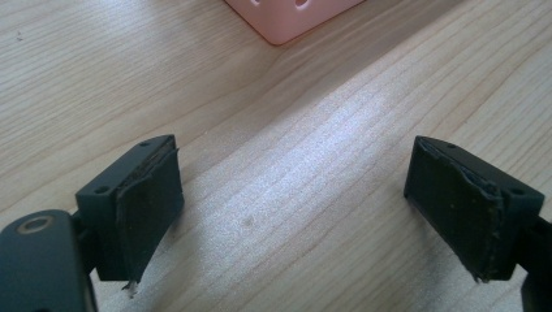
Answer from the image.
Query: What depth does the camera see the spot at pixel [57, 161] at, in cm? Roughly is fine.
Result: 11 centimeters
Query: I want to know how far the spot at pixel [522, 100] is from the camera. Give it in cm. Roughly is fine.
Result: 12 centimeters
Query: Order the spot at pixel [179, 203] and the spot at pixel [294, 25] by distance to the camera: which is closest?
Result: the spot at pixel [179, 203]
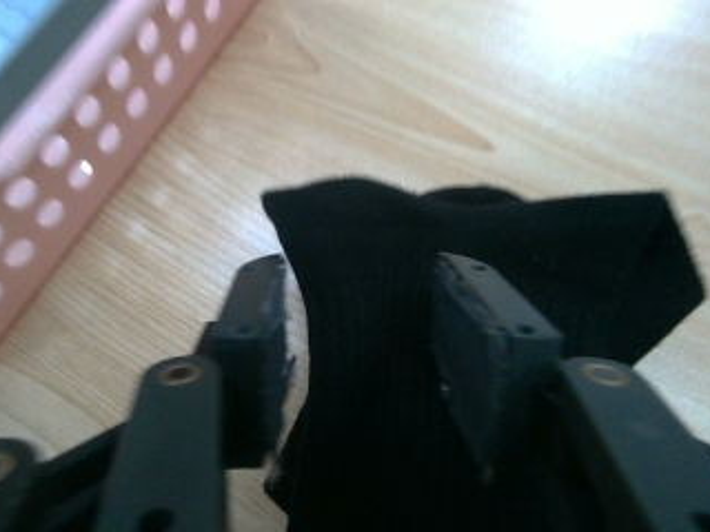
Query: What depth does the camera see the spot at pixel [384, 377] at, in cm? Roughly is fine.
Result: 14 centimeters
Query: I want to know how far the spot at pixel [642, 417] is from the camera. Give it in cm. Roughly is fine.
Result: 6 centimeters
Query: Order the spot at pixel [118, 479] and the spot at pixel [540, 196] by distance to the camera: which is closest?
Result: the spot at pixel [118, 479]
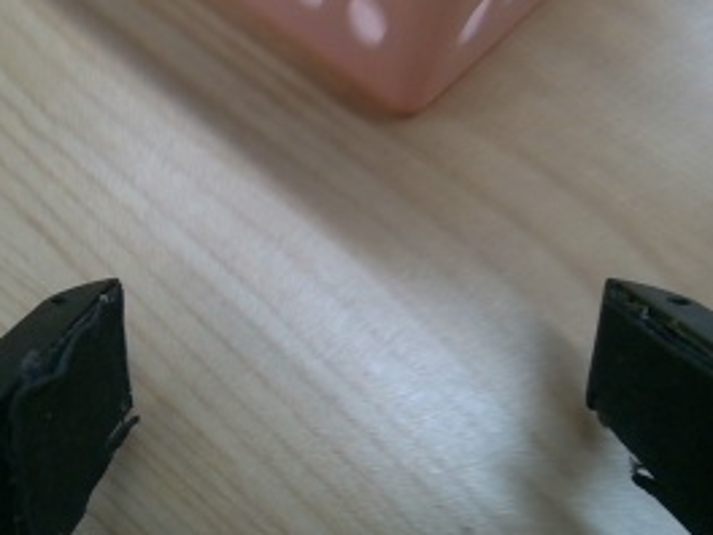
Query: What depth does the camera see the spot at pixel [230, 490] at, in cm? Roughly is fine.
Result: 10 centimeters
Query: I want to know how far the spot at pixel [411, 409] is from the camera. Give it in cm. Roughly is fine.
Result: 11 centimeters
